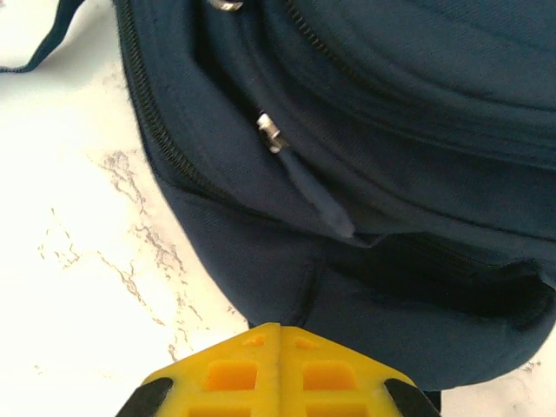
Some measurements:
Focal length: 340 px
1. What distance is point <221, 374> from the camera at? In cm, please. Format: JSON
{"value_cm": 7.2}
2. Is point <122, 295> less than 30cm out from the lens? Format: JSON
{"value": true}
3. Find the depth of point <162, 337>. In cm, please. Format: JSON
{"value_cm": 16.4}
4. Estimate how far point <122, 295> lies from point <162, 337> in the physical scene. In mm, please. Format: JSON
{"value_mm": 28}
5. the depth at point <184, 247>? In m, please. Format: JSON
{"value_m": 0.169}
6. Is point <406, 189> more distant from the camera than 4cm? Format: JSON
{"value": true}
